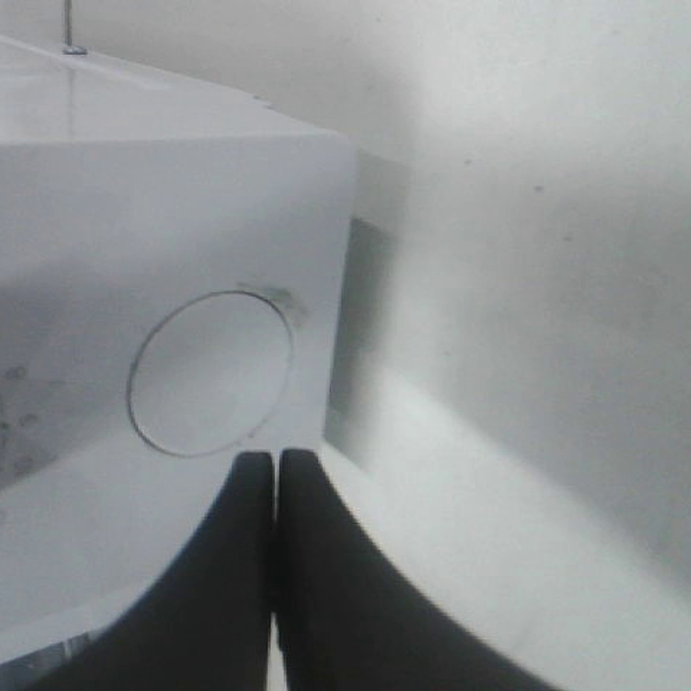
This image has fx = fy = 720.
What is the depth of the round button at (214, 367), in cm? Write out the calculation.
Physical size ≈ 3.5 cm
Edges: (170, 456), (252, 292)
Size in the image = √((252 - 170)² + (456 - 292)²) = 183 px
Depth = focal length × physical size / size in the image = 720 × 3.5 / 183 = 13.8 cm
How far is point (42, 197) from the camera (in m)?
0.109
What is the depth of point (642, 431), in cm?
11.1
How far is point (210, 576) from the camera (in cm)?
8.0
